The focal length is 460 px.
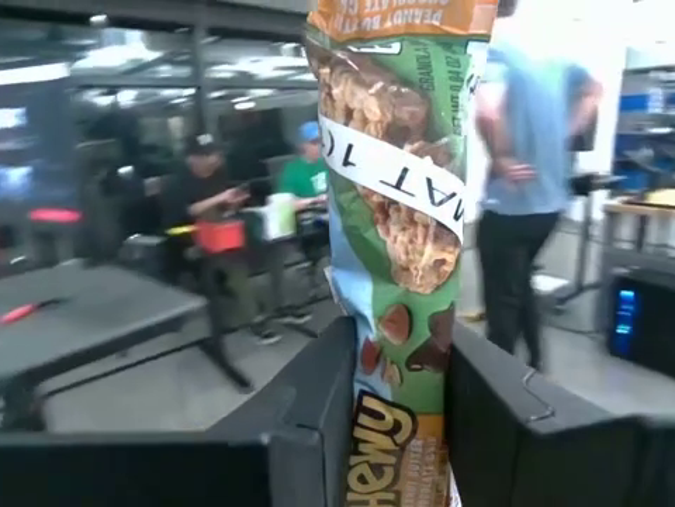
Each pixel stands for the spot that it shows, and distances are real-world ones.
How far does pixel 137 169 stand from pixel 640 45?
12.668ft

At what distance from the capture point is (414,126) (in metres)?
0.09

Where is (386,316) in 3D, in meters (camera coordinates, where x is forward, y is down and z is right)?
(0.088, 0.012, 0.009)

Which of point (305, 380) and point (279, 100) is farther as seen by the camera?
point (279, 100)

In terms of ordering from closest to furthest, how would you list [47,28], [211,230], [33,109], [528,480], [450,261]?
1. [528,480]
2. [450,261]
3. [33,109]
4. [211,230]
5. [47,28]

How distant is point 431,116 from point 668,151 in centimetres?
382.4

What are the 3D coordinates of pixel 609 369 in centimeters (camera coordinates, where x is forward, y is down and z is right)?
(242.6, 63.0, 147.7)

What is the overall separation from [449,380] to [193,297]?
1.11 meters

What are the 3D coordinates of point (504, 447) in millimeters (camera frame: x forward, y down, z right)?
(64, 27, 24)

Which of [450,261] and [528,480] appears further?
[450,261]

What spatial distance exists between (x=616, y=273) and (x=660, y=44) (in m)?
1.99

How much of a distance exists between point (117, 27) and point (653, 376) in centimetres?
418.3

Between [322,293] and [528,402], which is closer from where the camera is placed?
[528,402]

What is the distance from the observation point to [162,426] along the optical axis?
2.18 meters

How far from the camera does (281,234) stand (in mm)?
2667

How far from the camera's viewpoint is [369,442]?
0.292ft

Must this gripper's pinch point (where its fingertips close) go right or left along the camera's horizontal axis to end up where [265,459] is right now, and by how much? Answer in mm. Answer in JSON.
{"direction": "left", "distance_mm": 18}

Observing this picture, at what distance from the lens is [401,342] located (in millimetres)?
86

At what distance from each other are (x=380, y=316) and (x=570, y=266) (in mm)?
3985

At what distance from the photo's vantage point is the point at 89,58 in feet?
10.75

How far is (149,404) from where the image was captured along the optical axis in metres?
2.35

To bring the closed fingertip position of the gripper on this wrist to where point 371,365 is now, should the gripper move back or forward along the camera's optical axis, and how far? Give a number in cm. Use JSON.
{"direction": "back", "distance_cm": 2.1}

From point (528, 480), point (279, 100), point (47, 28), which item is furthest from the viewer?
point (279, 100)

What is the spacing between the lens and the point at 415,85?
89mm

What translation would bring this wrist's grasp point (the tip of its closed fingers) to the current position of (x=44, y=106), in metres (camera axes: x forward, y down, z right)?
(0.821, -0.316, -0.606)

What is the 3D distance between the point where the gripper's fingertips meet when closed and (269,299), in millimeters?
3208

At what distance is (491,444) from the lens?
0.07 metres
